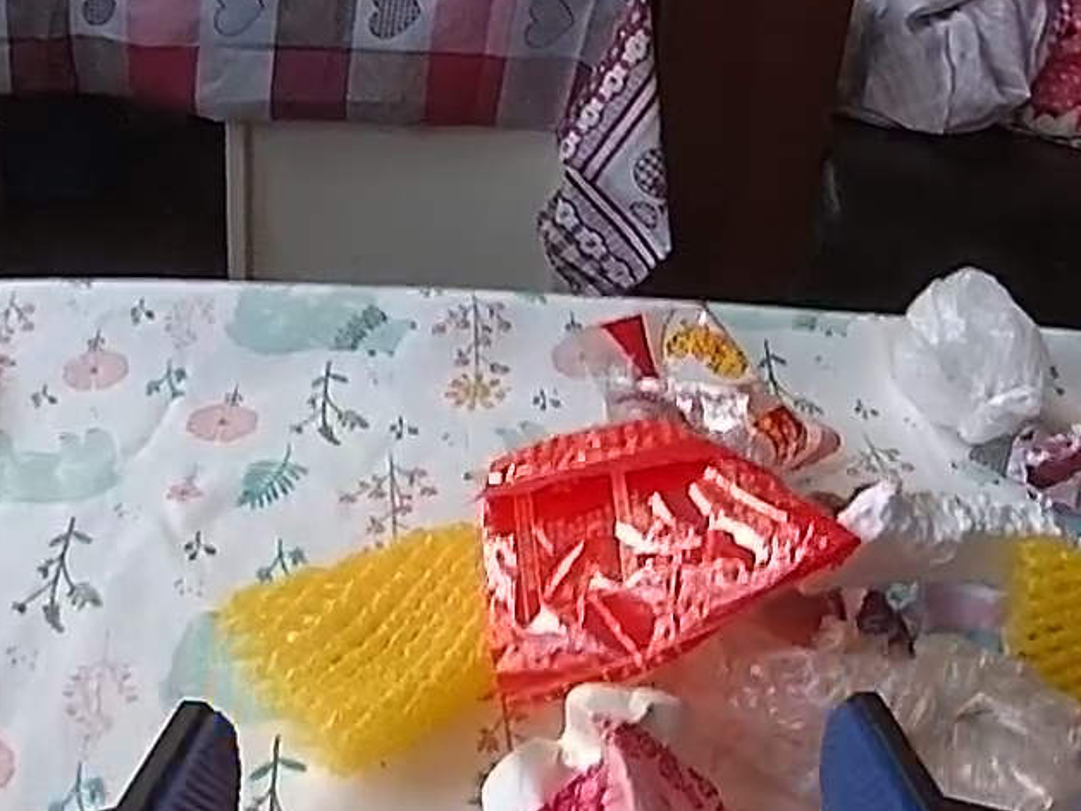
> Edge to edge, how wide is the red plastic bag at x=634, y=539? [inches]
3.2
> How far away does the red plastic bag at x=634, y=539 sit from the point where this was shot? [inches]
9.9
